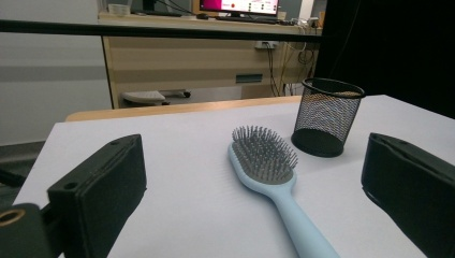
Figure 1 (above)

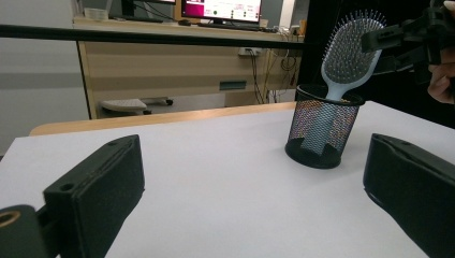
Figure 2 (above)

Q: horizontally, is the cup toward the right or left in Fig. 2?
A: right
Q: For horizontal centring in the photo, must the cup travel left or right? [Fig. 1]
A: left
